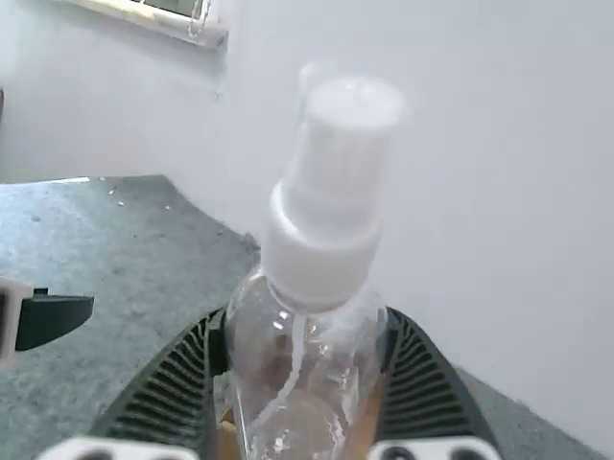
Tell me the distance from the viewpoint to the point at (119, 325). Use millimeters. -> 403
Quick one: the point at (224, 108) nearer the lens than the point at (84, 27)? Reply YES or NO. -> YES
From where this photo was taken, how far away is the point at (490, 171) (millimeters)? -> 471
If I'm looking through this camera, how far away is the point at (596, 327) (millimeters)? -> 446
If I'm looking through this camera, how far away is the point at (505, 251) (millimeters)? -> 484
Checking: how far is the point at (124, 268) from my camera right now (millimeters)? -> 490
